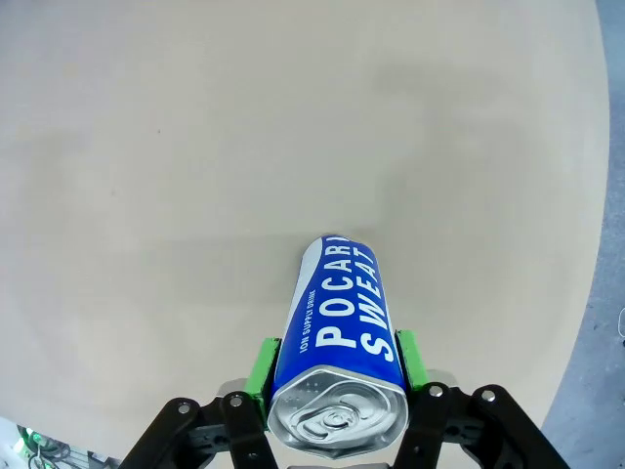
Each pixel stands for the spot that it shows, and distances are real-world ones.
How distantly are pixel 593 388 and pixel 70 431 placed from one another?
2185mm

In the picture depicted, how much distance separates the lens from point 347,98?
8.04 inches

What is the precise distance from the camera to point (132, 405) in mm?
309

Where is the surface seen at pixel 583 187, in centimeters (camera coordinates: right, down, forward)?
(20.5, -4.2, 20.7)

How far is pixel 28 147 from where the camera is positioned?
0.23 meters

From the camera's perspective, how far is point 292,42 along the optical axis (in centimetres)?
19.5

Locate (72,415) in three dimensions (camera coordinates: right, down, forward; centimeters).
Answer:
(-30.3, 22.0, 33.4)

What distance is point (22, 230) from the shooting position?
255mm

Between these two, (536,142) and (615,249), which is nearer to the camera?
(536,142)

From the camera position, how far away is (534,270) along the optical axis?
9.08 inches

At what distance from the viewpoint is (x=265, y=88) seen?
0.675 ft

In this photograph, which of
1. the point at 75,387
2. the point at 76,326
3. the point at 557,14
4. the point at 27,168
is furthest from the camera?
the point at 75,387

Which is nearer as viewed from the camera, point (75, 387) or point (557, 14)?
point (557, 14)

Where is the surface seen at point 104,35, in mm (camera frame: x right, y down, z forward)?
(-155, -154, 197)

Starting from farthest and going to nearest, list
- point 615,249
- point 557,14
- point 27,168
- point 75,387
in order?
1. point 615,249
2. point 75,387
3. point 27,168
4. point 557,14

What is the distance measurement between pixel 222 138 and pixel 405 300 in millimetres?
170

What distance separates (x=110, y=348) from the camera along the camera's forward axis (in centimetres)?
28.5

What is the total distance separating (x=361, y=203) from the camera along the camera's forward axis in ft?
0.74

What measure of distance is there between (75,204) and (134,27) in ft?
0.48

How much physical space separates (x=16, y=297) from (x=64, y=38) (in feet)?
0.88

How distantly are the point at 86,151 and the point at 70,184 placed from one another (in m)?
0.03

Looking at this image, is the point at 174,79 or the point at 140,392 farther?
the point at 140,392

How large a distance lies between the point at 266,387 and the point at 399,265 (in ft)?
0.50
